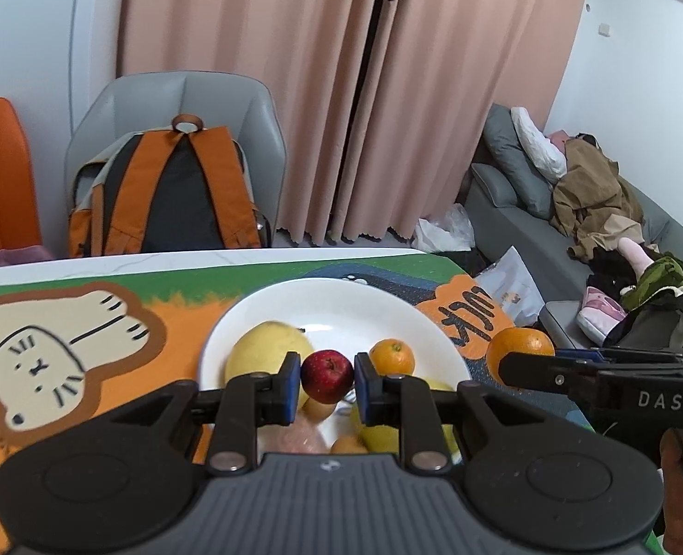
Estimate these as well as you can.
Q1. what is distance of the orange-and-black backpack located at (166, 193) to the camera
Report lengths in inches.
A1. Somewhere near 20.6 inches.

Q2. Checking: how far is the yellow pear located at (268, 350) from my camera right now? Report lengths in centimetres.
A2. Its depth is about 20.7 centimetres.

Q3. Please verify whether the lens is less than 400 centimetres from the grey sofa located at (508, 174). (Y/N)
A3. Y

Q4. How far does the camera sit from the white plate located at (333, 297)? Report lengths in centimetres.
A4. 31.4 centimetres, roughly.

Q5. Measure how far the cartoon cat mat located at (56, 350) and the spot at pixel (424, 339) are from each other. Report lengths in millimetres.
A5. Roughly 335 millimetres in a straight line.

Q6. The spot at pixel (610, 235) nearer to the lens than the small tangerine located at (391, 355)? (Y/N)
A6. N

